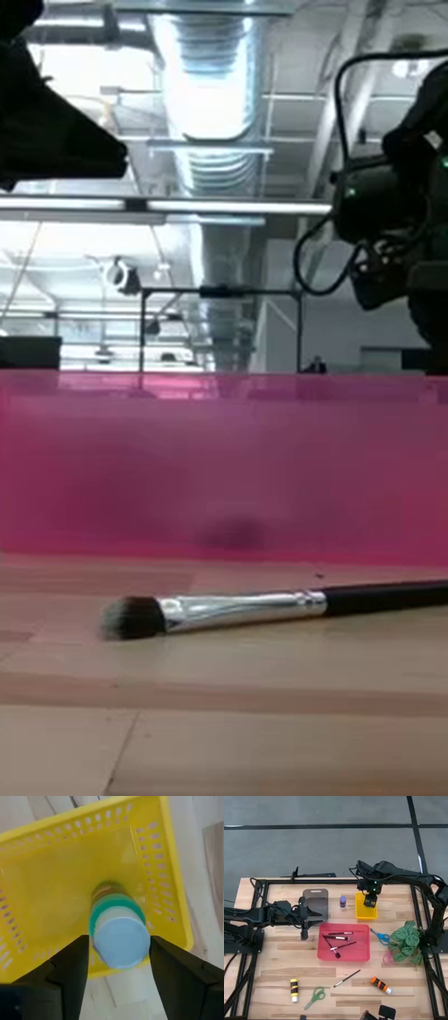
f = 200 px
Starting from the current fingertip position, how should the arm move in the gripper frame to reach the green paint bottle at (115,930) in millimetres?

4 mm to the left; 13 mm up; 11 mm back.

